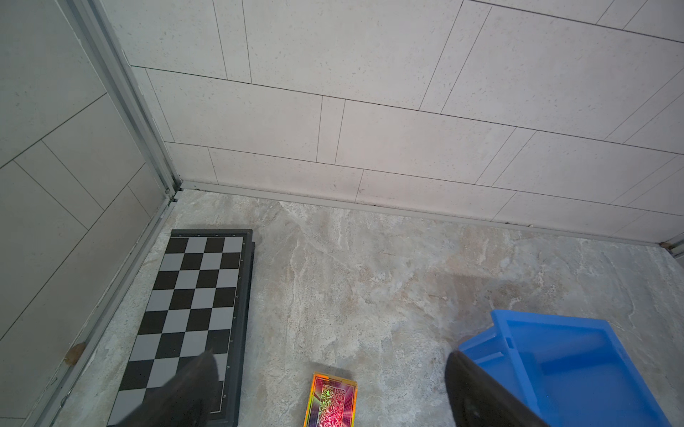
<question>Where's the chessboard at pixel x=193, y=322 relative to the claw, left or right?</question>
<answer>left</answer>
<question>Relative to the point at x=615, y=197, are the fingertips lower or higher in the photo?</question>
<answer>lower</answer>
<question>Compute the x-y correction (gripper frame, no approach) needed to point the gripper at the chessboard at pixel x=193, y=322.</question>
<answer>left 18.1cm, then down 16.1cm</answer>
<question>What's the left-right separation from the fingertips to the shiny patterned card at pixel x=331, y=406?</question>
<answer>left 0.5cm</answer>
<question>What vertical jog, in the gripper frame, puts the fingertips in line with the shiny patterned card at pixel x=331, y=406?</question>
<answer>down 23.2cm</answer>
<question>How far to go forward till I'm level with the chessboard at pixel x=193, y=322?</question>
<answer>roughly 15.3cm</answer>
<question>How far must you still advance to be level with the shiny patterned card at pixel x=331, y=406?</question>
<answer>roughly 9.8cm</answer>
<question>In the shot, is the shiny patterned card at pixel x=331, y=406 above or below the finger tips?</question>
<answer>below</answer>
